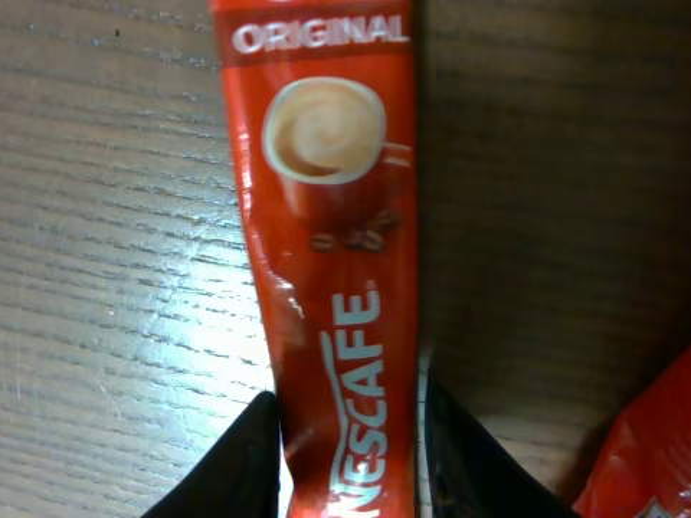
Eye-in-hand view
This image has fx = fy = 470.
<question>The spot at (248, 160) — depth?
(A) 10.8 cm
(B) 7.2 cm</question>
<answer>B</answer>
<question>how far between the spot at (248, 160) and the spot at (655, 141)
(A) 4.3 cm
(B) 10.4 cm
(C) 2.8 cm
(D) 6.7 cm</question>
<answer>D</answer>
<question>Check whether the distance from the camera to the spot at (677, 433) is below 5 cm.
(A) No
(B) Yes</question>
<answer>A</answer>
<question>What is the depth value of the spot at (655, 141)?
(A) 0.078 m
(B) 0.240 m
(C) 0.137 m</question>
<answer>A</answer>
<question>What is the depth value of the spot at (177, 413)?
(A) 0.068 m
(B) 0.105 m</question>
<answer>B</answer>
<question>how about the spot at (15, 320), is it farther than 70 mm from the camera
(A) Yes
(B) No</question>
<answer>A</answer>
